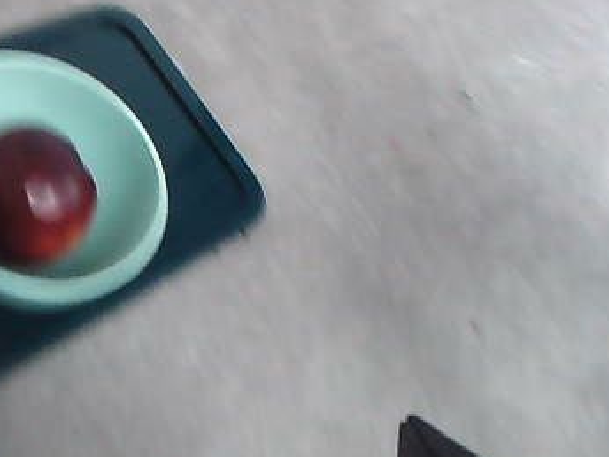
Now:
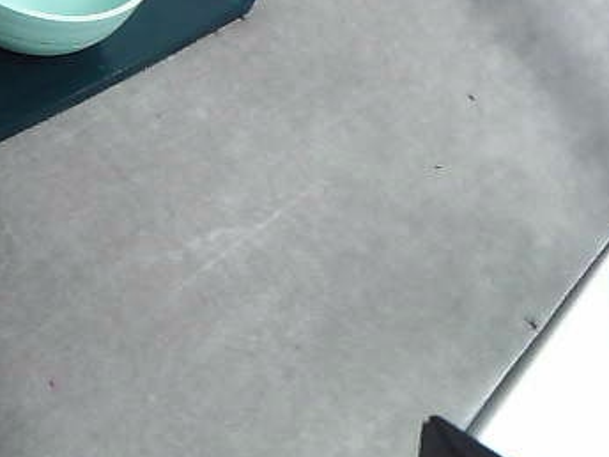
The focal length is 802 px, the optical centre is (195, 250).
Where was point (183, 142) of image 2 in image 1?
[170, 390]
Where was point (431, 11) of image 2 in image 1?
[439, 224]
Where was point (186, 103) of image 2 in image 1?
[178, 342]
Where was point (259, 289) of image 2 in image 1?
out of view
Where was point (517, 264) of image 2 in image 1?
out of view
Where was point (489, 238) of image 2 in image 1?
out of view
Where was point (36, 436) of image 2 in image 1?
out of view
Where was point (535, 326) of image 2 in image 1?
out of view
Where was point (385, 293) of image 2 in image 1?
out of view
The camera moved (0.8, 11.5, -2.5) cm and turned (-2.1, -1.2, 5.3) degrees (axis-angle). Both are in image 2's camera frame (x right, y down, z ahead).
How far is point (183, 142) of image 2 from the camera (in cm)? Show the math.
Same point in image 1: (170, 390)
Lens distortion: small
Corrected for the turn = (170, 390) rotated by (2.1, 1.2, -5.3) degrees = (198, 361)
Shift in y = 361 − 142 = 219 px
Pixels from centre = 361 − 250 = 111 px
Depth = (focal length × move down − pixels from centre × move ahead) / shift = (802 × 11.5 − 111 × (-2.5)) / 219 = (9223 − (-277.5)) / 219 = 9500.5 / 219 = 43.4 cm
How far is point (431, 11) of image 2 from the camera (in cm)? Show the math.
Same point in image 1: (439, 224)
Lens distortion: small
Corrected for the turn = (439, 224) rotated by (2.1, 1.2, -5.3) degrees = (453, 171)
Shift in y = 171 − 11 = 160 px
Pixels from centre = 171 − 250 = -79 px
Depth = (focal length × move down − pixels from centre × move ahead) / shift = (802 × 11.5 − (-79) × (-2.5)) / 160 = (9223 − 197.5) / 160 = 9025.5 / 160 = 56.4 cm
